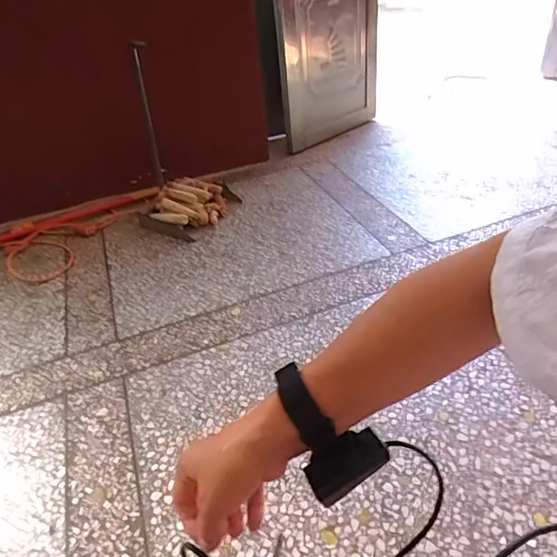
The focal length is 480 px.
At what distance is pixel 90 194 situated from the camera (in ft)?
6.249

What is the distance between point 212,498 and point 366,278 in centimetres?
112.0

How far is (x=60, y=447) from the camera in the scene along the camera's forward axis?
3.433 feet

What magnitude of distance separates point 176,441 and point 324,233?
0.890m

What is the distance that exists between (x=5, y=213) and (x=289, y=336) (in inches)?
51.22

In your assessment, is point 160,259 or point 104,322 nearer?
point 104,322

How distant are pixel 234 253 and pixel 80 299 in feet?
1.647

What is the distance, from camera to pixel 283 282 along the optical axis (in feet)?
4.767

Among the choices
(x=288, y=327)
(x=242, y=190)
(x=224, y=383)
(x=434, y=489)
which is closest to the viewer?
(x=434, y=489)

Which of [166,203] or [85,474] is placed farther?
[166,203]

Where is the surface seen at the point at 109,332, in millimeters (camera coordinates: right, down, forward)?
(-471, 150, 1336)

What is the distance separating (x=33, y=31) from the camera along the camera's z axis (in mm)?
1430

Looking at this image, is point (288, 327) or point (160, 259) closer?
point (288, 327)

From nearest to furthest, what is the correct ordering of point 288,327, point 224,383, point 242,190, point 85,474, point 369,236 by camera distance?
1. point 85,474
2. point 224,383
3. point 288,327
4. point 369,236
5. point 242,190

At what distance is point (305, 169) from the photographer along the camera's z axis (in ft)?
6.939

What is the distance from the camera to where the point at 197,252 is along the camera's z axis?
5.347 ft

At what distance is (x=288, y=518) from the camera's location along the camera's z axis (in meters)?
0.878

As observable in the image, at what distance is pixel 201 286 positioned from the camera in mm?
1483

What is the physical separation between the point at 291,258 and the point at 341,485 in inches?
47.11

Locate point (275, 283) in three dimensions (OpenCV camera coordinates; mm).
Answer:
(-8, 16, 1447)

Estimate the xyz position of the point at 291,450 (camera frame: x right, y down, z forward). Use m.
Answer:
(0.010, 0.135, 0.376)

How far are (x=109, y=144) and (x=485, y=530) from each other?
1.637 meters

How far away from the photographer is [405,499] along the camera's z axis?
2.902 feet
